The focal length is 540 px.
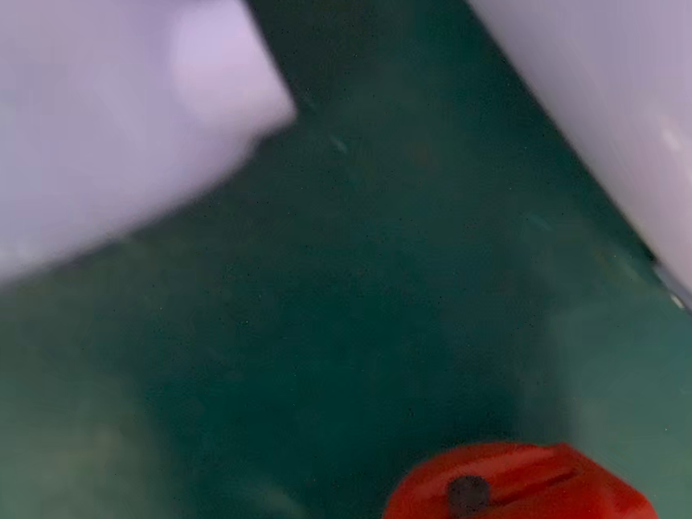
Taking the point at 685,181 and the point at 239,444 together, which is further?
the point at 239,444

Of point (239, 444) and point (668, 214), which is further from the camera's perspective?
point (239, 444)

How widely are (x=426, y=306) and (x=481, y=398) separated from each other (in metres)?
0.020

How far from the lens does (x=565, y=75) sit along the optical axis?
5.0 cm

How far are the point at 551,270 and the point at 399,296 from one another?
0.026 m

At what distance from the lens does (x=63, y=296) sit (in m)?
0.086

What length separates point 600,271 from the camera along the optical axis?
8.7 cm

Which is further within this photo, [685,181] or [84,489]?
[84,489]

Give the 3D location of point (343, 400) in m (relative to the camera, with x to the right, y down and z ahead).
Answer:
(0.001, 0.022, 0.092)

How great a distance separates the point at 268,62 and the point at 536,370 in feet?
0.216

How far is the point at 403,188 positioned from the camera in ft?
0.272

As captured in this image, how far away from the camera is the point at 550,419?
0.095 m

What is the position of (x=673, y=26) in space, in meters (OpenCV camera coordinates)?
(0.031, -0.021, 0.045)

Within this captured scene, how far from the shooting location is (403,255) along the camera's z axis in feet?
0.281

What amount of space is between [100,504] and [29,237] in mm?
57

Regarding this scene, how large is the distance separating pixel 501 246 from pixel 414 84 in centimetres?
2.7

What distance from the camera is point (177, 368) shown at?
9.0 centimetres

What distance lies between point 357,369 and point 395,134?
0.036m

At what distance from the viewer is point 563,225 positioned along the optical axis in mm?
85

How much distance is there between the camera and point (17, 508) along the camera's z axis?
0.311 ft

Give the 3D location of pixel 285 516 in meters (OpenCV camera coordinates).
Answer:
(-0.009, 0.041, 0.097)
